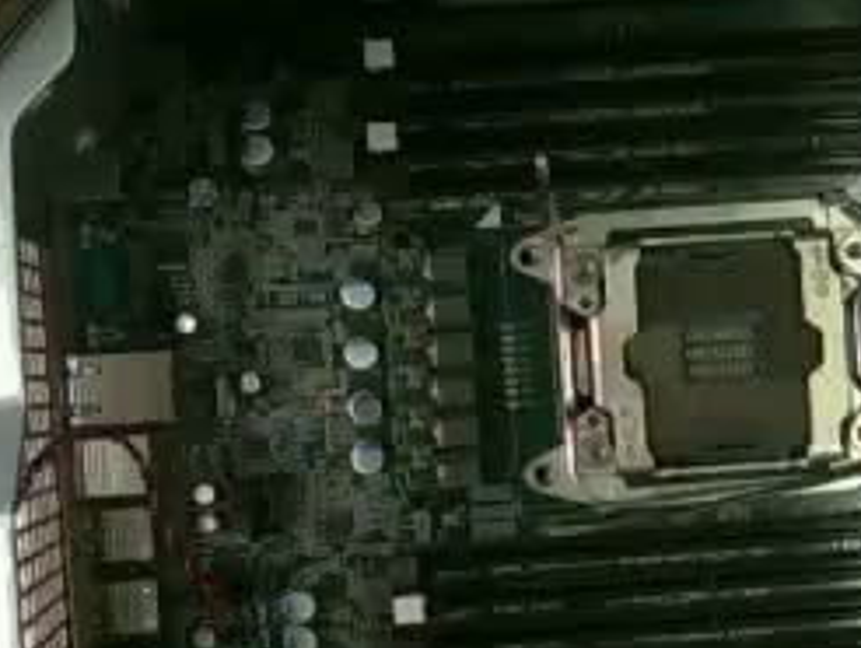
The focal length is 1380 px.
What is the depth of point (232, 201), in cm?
35.4
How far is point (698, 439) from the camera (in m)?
0.353
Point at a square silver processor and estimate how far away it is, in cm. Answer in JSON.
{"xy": [722, 345], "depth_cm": 35.3}
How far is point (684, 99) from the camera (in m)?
0.353
